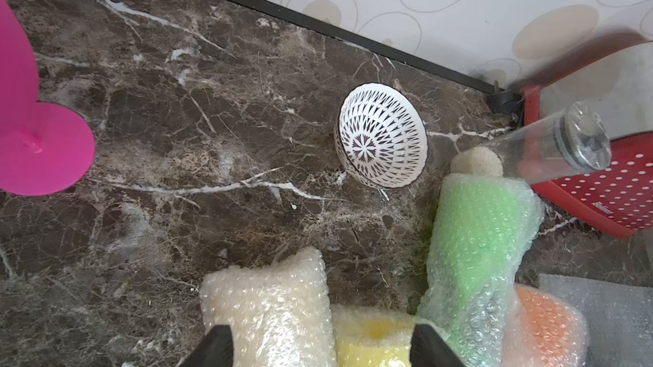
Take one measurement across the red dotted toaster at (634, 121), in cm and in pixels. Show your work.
Physical size ≈ 27.6 cm
Opposite edges: (626, 48), (648, 228)
Size in pixels = √((648 − 626)² + (228 − 48)²) = 181 px
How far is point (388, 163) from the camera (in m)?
0.353
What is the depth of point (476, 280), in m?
0.289
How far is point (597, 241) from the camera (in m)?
0.524
